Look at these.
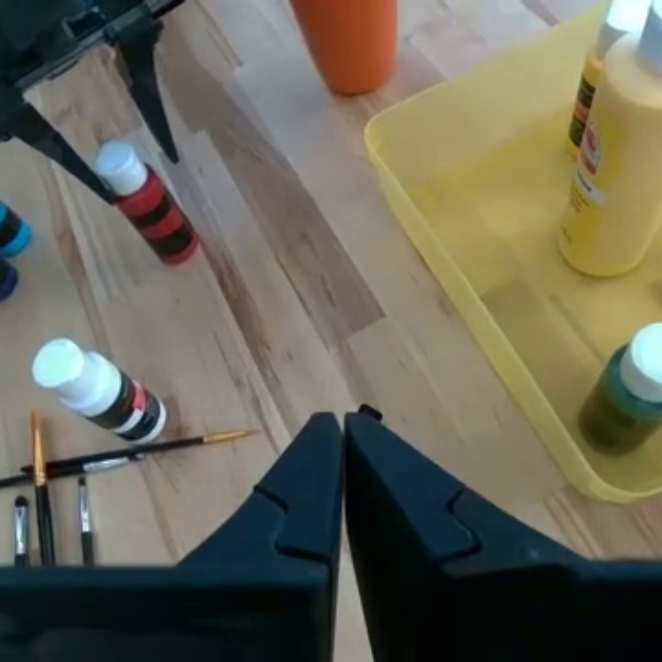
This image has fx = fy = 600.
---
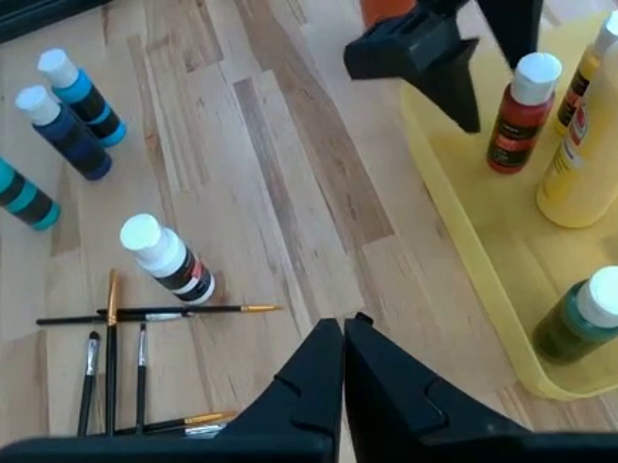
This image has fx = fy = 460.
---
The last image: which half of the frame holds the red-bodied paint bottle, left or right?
right
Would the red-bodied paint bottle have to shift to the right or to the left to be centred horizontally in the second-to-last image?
right
